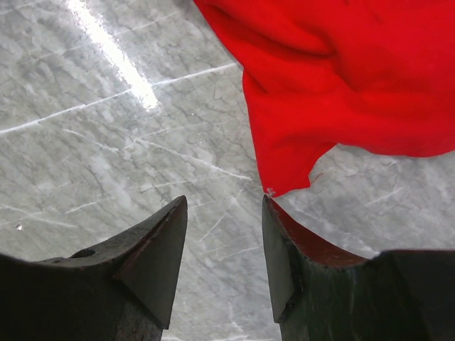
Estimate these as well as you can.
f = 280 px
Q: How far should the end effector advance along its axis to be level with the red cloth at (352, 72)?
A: about 0.073m
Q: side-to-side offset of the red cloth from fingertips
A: 0.078m right
